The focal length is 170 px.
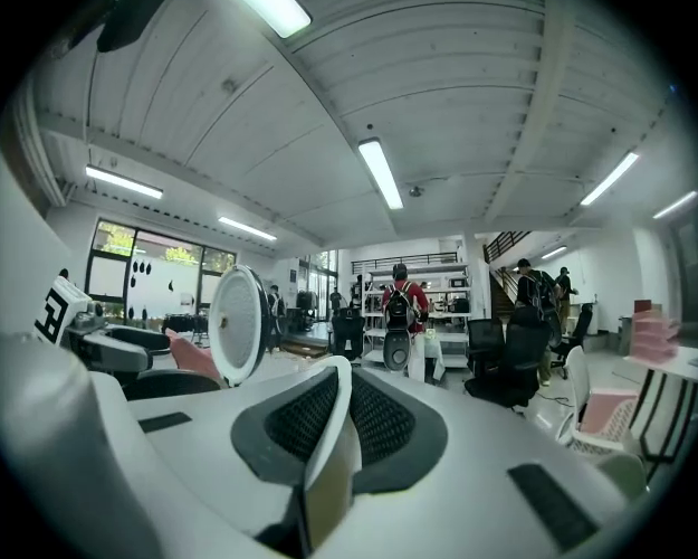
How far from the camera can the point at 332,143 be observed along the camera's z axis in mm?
1518

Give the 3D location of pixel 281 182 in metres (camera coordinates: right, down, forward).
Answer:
(-0.947, -1.378, 2.105)

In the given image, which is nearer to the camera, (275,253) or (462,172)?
(462,172)

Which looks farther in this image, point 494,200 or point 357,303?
point 357,303

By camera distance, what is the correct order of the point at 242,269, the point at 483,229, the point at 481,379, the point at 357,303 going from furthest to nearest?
the point at 357,303 > the point at 483,229 > the point at 481,379 > the point at 242,269

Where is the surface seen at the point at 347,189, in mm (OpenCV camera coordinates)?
(-15, -1332, 2316)

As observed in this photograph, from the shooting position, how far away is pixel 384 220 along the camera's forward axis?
3.188 metres

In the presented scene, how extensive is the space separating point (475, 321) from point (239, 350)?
98.69 inches

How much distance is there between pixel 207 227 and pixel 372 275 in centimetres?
402.9

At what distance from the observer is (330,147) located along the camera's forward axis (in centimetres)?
156.3

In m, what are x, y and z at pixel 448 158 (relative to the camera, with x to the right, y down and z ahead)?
(1.192, -1.459, 1.594)

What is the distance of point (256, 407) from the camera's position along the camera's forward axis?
56 millimetres

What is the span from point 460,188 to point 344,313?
2.607m

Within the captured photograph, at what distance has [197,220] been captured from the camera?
110.46 inches

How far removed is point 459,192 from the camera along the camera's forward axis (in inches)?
86.15

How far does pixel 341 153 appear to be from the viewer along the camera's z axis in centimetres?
165.8

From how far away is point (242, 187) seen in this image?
2101 millimetres

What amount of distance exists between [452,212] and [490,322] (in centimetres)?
205.8

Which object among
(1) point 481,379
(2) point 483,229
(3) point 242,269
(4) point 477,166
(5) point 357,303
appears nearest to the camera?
(3) point 242,269

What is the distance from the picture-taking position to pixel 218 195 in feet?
6.407

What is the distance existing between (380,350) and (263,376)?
2.314 meters

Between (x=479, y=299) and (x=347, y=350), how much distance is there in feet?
8.036

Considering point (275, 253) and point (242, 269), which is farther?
point (275, 253)
